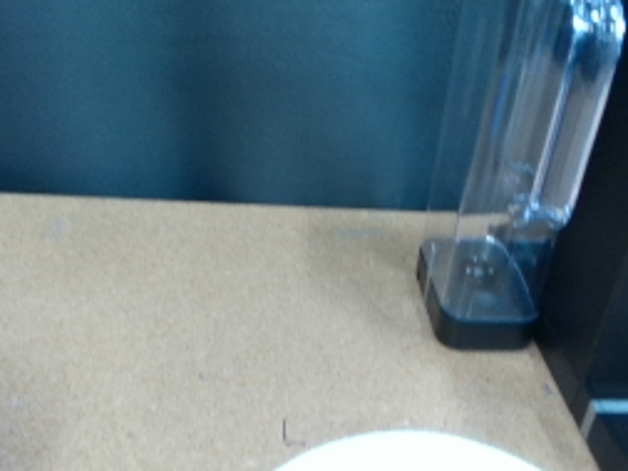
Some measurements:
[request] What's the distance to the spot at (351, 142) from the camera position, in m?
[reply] It's about 0.722 m away.
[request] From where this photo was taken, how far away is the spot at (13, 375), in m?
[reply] It's about 0.520 m away.
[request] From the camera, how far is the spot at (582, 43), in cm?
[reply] 41.0 cm, roughly.
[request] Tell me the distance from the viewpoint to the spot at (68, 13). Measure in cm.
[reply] 66.5 cm, roughly.
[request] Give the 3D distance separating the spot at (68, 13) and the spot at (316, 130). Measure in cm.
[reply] About 23.3 cm, straight-line.
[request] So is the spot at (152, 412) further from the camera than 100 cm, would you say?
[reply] no
